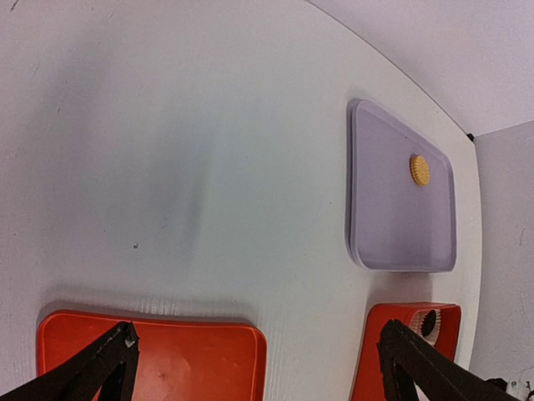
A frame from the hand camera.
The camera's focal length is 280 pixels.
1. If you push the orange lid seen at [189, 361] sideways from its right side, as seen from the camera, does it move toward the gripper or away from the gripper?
Away from the gripper
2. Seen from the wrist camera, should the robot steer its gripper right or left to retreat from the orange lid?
Right
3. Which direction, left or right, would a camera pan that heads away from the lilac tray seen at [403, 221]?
Left
